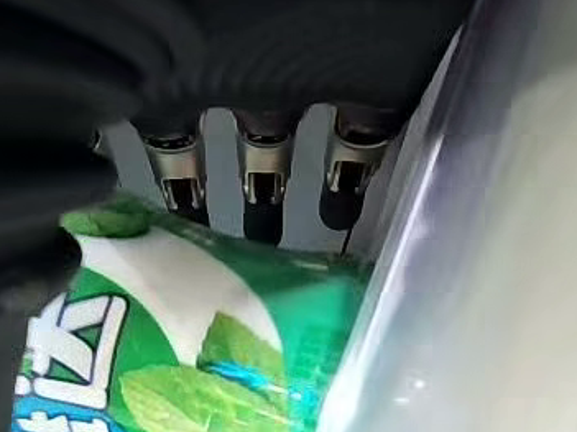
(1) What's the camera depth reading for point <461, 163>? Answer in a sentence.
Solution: Point <461, 163> sits about 0.106 metres away.
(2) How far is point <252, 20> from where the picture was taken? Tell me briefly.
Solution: Around 0.068 metres.
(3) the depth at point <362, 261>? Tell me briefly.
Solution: Looks like 0.130 metres.
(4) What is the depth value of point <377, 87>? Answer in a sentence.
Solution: I'd say 0.085 metres.
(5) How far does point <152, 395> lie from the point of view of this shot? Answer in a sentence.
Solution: The camera is 0.115 metres from point <152, 395>.
